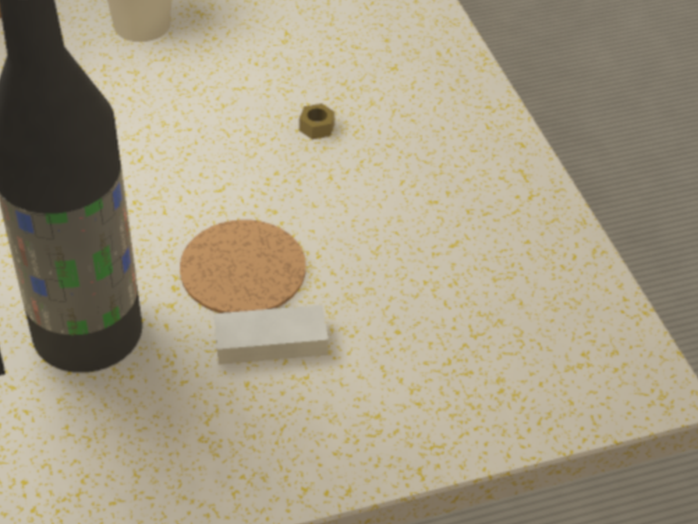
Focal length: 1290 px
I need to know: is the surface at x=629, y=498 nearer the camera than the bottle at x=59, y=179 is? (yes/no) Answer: no
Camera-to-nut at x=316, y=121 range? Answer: approx. 100.5 centimetres
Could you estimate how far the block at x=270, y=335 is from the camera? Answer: approx. 85.4 centimetres
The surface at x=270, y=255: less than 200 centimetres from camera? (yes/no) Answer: yes
